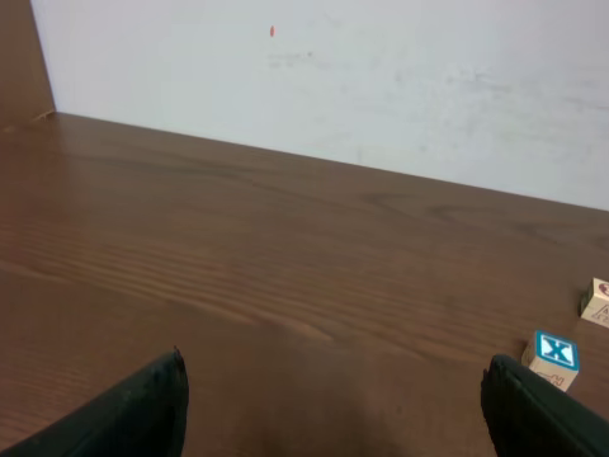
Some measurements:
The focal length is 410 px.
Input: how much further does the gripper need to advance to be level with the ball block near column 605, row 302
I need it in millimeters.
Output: 227 mm.
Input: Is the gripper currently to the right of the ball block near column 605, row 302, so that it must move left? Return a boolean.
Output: False
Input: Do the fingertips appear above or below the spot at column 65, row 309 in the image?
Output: Below.
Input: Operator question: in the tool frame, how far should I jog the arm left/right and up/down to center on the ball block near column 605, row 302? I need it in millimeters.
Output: Right: 239 mm, down: 145 mm.
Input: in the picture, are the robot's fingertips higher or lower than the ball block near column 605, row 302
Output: Lower.
